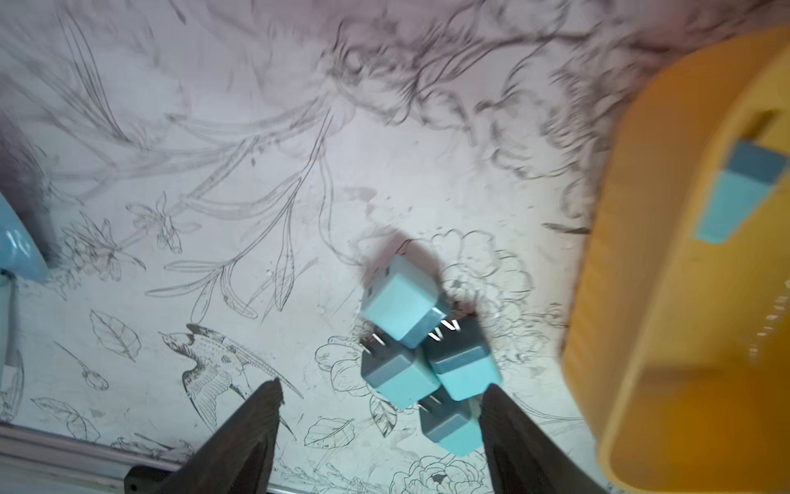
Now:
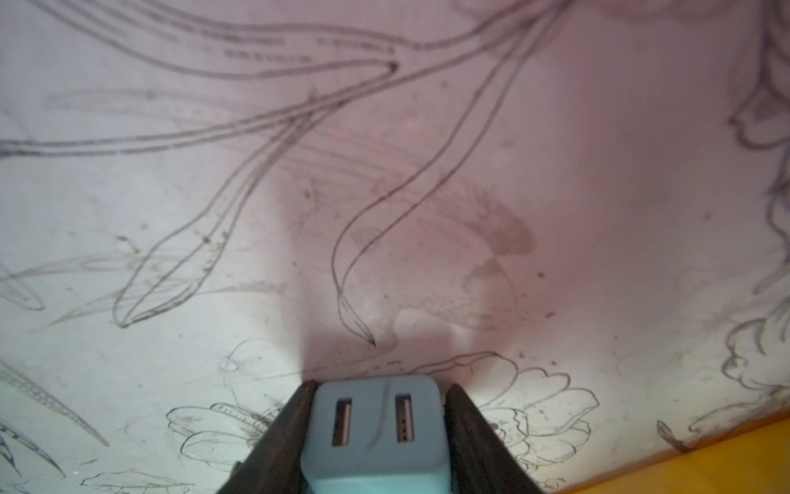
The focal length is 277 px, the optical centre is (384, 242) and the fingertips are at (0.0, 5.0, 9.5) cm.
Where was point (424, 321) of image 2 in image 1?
[369, 242]
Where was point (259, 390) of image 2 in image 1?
[339, 318]
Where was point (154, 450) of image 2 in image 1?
[321, 392]
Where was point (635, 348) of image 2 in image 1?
[464, 197]
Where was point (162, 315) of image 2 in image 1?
[289, 297]
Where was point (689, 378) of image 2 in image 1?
[515, 192]
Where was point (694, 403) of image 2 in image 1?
[542, 202]
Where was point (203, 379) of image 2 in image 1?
[316, 324]
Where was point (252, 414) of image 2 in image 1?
[346, 338]
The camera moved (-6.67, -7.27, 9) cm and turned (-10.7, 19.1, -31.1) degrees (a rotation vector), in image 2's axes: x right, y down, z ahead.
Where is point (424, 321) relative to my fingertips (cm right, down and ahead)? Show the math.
Same point in image 1: (369, 242)
Lens distortion: small
Without the rotation = (369, 242) rotated by (10.7, -19.1, 31.1) degrees = (291, 155)
Shift in y = 155 - 321 = -166 px
Pixels from centre = 155 - 242 = -87 px
Depth = (focal length · move down - pixels from centre · move ahead) / shift = (277 · (-7.27) - (-87) · 9) / (-166) = (-2013.79 - (-783)) / (-166) = -1230.79 / (-166) = 7.4 cm
Right of the camera = (x - centre x) · depth / focal length = (424 - 384) · 7.4 / 277 = 1.1 cm
Down from the camera = (y - centre y) · depth / focal length = (321 - 242) · 7.4 / 277 = 2.1 cm
From the fingertips = (right, down, depth) - fingertips = (1.1, 2.1, 7.4) - (0.0, 5.0, 9.5) = (1.1, -2.9, -2.1) cm
Is that point where the fingertips would close? no
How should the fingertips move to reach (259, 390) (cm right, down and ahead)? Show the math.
Same point in image 1: (339, 318)
Lens distortion: small
Without the rotation = (339, 318) rotated by (10.7, -19.1, 31.1) degrees = (218, 209)
Shift in y = 209 - 390 = -181 px
Pixels from centre = 209 - 242 = -33 px
Depth = (focal length · move down - pixels from centre · move ahead) / shift = (277 · (-7.27) - (-33) · 9) / (-181) = (-2013.79 - (-297)) / (-181) = -1716.79 / (-181) = 9.5 cm
Right of the camera ≈ -4.2 cm
Down from the camera ≈ 4.7 cm
From the fingertips = (right, down, depth) - fingertips = (-4.2, 4.7, 9.5) - (0.0, 5.0, 9.5) = (-4.2, -0.3, 0.0) cm
Is that point where the fingertips would close? maybe
